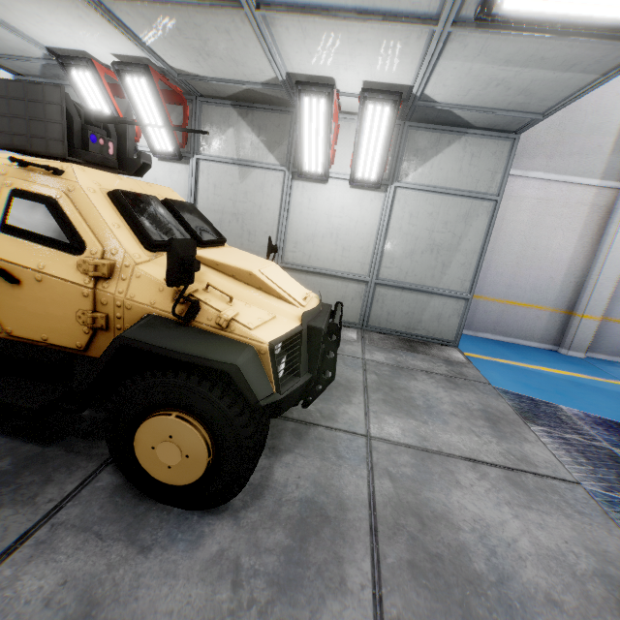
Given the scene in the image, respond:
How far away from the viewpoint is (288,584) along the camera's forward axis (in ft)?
5.66

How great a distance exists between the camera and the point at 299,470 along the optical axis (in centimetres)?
254

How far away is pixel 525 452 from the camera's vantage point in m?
3.24

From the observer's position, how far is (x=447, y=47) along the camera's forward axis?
3459mm

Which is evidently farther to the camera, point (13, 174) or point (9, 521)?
point (13, 174)

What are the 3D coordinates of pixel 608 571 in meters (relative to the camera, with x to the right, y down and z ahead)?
(2.02, 1.77, 2.10)

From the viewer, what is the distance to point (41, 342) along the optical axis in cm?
222

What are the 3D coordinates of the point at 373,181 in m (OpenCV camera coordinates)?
(1.18, -2.39, 5.77)

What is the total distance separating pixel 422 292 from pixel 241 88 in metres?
5.04

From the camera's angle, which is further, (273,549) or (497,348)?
(497,348)

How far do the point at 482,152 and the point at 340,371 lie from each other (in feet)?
15.5

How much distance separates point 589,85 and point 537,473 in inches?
176

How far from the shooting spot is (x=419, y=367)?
5.04 metres

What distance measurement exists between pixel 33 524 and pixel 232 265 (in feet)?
6.58

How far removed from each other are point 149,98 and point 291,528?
6.58 metres

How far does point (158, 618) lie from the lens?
150 cm

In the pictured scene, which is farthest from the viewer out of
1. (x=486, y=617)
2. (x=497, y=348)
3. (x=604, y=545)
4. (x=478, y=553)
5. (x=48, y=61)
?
(x=497, y=348)

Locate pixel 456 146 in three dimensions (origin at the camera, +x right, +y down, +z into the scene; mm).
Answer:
(2659, -2958, 5617)

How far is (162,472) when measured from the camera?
1.91 m

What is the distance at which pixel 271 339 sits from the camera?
203 cm

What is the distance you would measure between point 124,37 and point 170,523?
18.9 ft

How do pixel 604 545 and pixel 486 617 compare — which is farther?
pixel 604 545

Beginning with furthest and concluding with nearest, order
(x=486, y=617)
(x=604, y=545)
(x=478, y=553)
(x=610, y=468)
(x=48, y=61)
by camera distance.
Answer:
(x=48, y=61) → (x=610, y=468) → (x=604, y=545) → (x=478, y=553) → (x=486, y=617)
